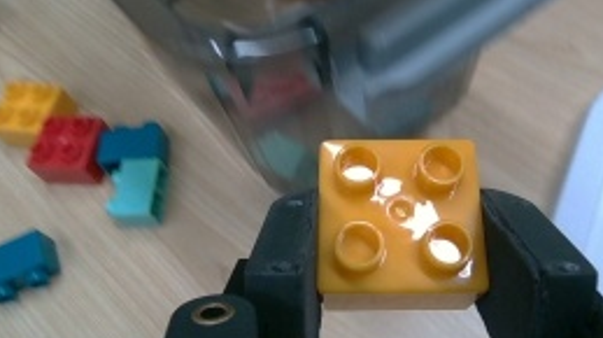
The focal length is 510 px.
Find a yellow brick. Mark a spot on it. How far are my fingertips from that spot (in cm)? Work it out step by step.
Where the fingertips would meet: pixel (396, 239), depth ≈ 11.2 cm
Yellow brick: pixel (33, 101), depth ≈ 27.2 cm
Forward = object depth − fingertip depth = 27.2 − 11.2 = 16.0 cm
Right of the fingertips ≈ -18.4 cm
Down from the fingertips ≈ -6.3 cm
Straight-line distance = √(forward² + right² + down²) = √(16.0² + (-18.4)² + (-6.3)²) = 25.2 cm
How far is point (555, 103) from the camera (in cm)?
27.5
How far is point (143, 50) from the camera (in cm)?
31.0
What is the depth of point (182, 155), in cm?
27.3
